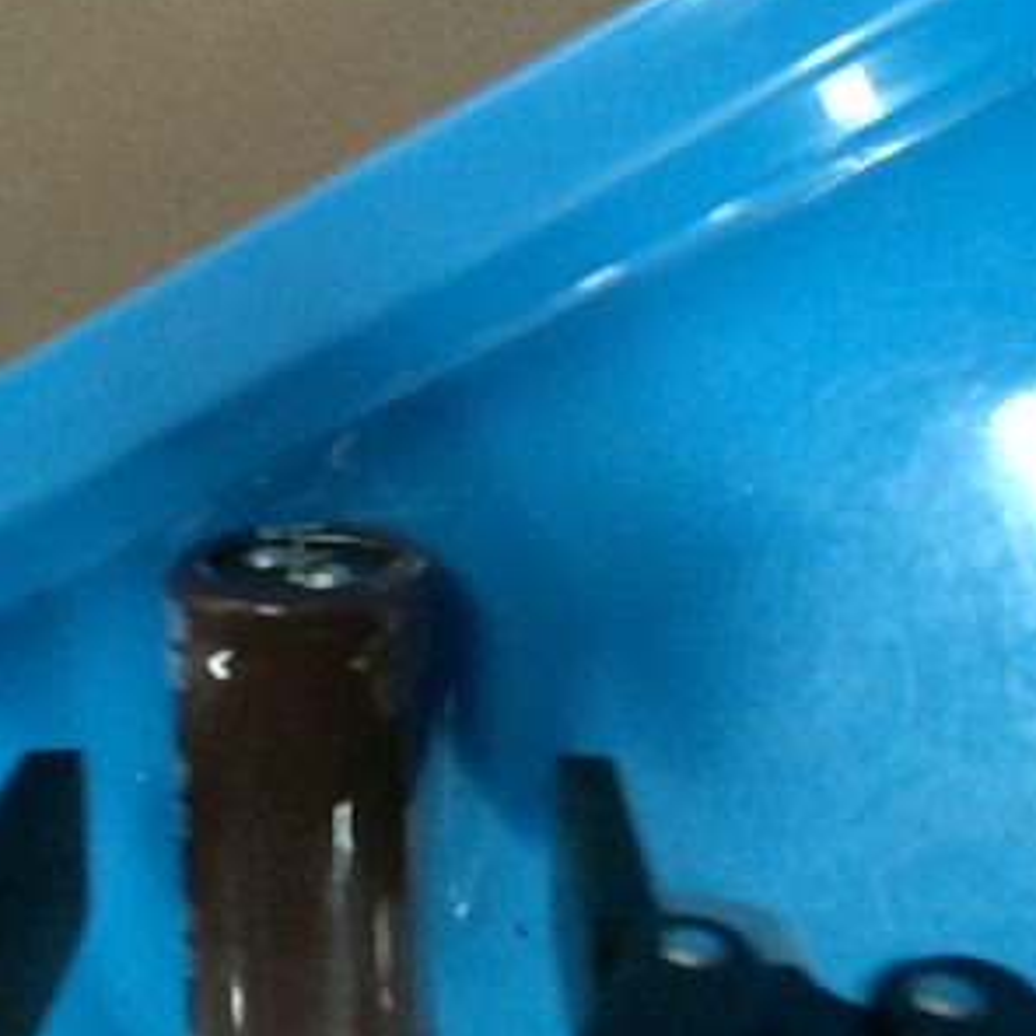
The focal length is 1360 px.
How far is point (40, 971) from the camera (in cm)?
14.2
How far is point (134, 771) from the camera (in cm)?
17.0
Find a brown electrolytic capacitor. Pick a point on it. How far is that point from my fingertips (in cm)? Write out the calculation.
Where the fingertips would meet: at (314, 871), depth ≈ 16.4 cm
Brown electrolytic capacitor: at (302, 729), depth ≈ 12.8 cm
Ahead = object depth - fingertip depth = 12.8 - 16.4 = -3.6 cm
Right of the fingertips ≈ 0.1 cm
Down from the fingertips ≈ -2.7 cm
Total distance = √(ahead² + right² + down²) = √((-3.6)² + 0.1² + (-2.7)²) = 4.5 cm
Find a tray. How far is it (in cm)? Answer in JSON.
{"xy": [670, 169], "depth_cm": 12.4}
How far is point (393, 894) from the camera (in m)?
0.134
